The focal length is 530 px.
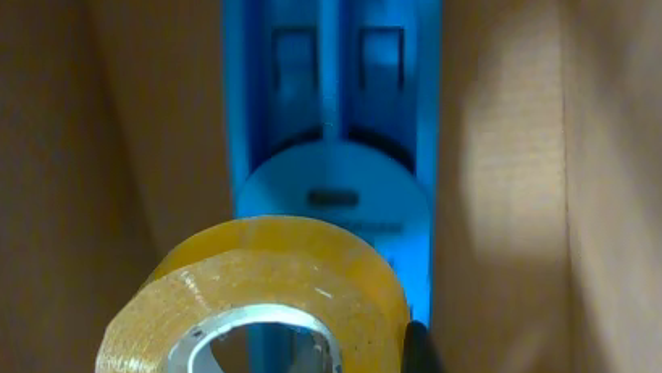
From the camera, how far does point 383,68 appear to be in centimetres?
13.6

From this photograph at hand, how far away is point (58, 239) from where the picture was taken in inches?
5.44

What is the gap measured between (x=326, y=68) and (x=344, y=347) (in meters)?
0.076

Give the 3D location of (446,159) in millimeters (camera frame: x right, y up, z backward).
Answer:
(34, 8, -153)

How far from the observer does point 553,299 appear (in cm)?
16.3

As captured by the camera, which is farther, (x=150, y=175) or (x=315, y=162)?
(x=150, y=175)

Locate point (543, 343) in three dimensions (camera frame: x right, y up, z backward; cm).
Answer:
(7.0, -5.1, -16.9)

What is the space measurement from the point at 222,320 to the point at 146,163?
0.311ft

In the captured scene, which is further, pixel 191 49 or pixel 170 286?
pixel 191 49

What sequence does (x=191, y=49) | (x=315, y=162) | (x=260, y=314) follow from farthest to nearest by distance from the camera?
(x=191, y=49) → (x=315, y=162) → (x=260, y=314)

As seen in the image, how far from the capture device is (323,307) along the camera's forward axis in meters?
0.080

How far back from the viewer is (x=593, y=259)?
13.8cm

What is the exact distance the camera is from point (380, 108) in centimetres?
14.0

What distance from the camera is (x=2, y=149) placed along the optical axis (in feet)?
0.408

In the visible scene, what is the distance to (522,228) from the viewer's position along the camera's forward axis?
0.157m

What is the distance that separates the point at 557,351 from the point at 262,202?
0.110 m

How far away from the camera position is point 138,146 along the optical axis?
16.3 cm

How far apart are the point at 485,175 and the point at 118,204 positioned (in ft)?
0.358

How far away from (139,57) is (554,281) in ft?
0.469

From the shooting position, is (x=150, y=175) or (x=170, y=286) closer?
(x=170, y=286)

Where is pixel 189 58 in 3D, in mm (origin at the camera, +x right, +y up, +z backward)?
(-40, 37, -153)

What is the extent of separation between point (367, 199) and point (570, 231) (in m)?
0.068

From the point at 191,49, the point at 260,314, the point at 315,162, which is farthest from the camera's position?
the point at 191,49
